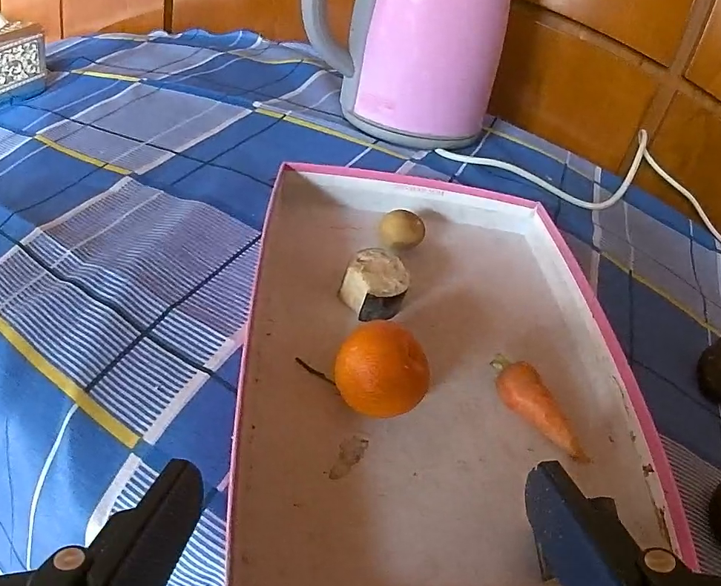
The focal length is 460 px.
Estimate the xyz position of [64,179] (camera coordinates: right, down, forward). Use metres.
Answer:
(-0.233, -0.096, 0.300)

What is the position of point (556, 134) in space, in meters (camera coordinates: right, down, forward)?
(0.244, -0.204, 0.512)

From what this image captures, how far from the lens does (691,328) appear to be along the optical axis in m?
0.308

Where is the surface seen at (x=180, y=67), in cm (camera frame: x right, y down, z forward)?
(-23.2, -30.0, 51.1)

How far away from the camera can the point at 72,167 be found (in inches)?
12.41

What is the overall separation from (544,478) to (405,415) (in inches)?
4.16

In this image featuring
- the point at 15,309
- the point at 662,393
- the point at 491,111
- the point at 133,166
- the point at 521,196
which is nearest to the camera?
the point at 15,309

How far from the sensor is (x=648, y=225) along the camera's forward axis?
0.418 meters

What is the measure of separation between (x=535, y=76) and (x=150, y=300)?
497 mm

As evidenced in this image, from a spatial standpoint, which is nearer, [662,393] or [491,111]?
[662,393]

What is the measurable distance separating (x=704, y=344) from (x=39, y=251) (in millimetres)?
496

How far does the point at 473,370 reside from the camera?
0.736ft

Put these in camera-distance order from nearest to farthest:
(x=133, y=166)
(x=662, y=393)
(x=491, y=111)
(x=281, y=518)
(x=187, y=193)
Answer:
(x=281, y=518)
(x=662, y=393)
(x=187, y=193)
(x=133, y=166)
(x=491, y=111)

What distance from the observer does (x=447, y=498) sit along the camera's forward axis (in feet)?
0.563

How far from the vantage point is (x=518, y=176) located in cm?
40.5

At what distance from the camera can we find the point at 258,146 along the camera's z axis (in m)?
0.367

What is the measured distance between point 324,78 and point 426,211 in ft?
0.948

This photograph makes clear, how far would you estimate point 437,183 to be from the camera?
0.303 m

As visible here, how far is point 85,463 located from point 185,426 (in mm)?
49

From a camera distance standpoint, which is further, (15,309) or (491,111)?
(491,111)

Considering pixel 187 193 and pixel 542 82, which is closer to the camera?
pixel 187 193

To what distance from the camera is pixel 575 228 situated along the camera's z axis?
358 mm

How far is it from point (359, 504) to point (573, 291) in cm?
18.3
